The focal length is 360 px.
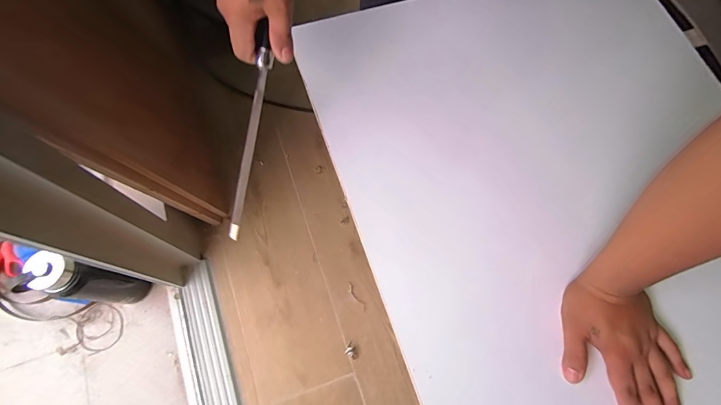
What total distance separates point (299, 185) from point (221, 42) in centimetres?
49.3

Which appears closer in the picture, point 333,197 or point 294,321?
point 294,321

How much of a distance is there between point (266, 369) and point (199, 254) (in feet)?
0.95

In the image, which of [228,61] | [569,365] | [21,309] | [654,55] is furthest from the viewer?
[228,61]

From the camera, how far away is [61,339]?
31.61 inches

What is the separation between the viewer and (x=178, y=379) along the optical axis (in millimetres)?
782

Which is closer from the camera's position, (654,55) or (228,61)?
(654,55)

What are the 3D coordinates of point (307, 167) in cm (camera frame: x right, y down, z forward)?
(-13.2, -8.7, 89.8)

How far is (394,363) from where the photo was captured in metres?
0.75

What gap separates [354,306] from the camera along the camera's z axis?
0.81 meters

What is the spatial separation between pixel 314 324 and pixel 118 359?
1.425 feet

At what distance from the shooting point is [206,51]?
99.6 cm

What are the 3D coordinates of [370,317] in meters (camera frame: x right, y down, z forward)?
(0.022, 0.254, 0.800)

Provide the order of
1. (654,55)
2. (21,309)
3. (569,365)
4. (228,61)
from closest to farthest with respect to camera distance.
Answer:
(569,365) < (654,55) < (21,309) < (228,61)

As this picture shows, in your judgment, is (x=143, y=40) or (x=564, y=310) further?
(x=143, y=40)

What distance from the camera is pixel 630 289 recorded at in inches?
14.60

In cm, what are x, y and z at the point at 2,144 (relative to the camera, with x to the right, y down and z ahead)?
(-41.6, -6.7, 42.2)

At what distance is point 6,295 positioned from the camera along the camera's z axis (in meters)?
0.80

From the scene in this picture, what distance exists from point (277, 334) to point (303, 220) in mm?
265

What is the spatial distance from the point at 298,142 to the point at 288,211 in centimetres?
17.9

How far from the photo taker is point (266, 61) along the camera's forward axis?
409 mm

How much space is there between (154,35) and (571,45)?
94.0cm

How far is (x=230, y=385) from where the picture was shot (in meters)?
0.74
